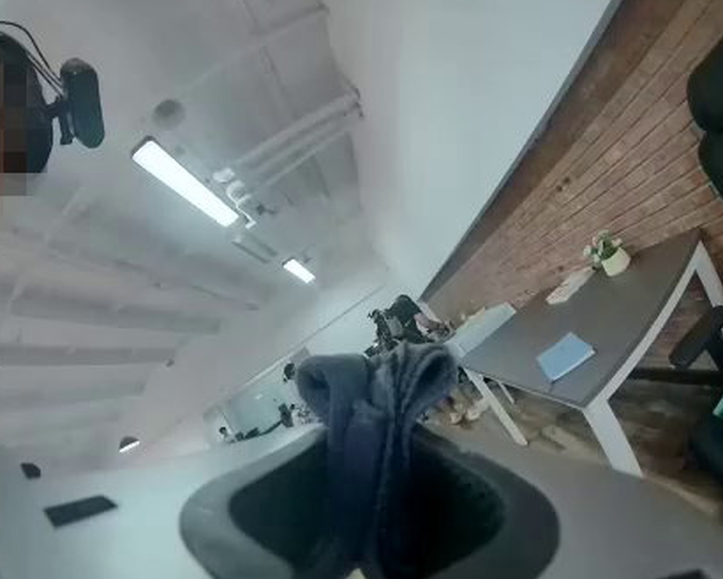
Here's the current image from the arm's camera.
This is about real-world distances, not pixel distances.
[request] how far point (535, 369) from point (286, 101)
[reply] distance from point (535, 369) to point (286, 101) is roughly 8.2 feet
[request] depth from camera for point (286, 101)
[reply] Point (286, 101) has a depth from the camera of 6.4 feet.
[request] Report the depth value at point (459, 293).
[reply] Looking through the camera, point (459, 293) is about 10.5 feet away.
[request] Depth estimate for point (434, 237), please.
[reply] By my estimate, point (434, 237) is 8.1 feet from the camera.
[request] Need depth of point (413, 198) from the camera.
[reply] The depth at point (413, 198) is 7.6 feet.
[request] depth of point (535, 369)
[reply] The range from the camera to point (535, 369) is 2.5 feet.
